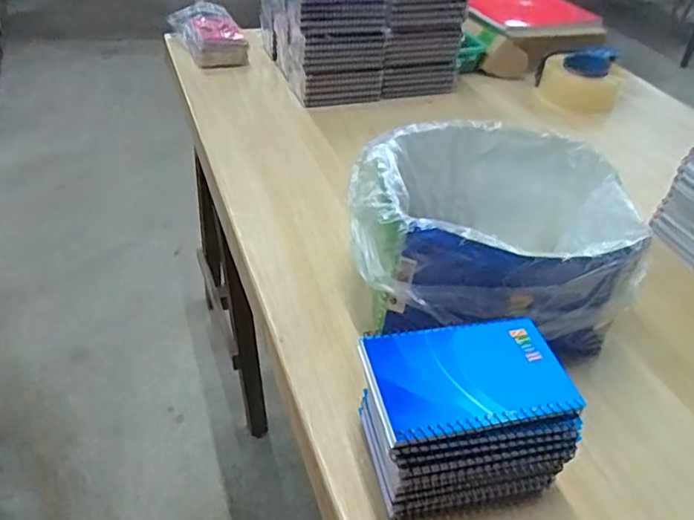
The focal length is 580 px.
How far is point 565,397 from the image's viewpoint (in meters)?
0.380

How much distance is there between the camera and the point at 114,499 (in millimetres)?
1383

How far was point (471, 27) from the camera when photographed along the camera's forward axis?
44.23 inches

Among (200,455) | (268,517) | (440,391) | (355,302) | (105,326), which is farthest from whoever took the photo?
(105,326)

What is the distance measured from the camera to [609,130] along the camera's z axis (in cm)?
104.5

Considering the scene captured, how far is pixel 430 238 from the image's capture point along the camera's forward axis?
455mm

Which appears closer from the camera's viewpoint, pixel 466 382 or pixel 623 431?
pixel 466 382

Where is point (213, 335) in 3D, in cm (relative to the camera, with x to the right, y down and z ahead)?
(-40.1, 22.7, 175.0)

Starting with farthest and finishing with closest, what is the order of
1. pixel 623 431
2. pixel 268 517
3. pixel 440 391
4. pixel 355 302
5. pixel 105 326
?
pixel 105 326 → pixel 268 517 → pixel 355 302 → pixel 623 431 → pixel 440 391

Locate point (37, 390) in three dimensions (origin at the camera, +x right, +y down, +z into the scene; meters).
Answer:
(-0.857, 0.361, 1.610)

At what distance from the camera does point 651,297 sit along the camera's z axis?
2.047 ft

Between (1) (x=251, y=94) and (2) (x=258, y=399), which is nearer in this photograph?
(1) (x=251, y=94)

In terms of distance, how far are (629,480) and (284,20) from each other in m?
0.874

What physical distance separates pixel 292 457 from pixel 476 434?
3.825ft

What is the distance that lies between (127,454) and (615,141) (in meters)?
1.325

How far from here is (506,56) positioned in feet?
3.620

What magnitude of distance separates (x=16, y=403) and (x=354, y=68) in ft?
4.265

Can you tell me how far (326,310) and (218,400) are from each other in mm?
1111

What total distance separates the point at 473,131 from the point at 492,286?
0.737 feet

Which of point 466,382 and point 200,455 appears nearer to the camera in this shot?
point 466,382

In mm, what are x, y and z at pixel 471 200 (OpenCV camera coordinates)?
(137, -65, 639)

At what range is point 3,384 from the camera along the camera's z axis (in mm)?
1615

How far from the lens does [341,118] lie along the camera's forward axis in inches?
36.53
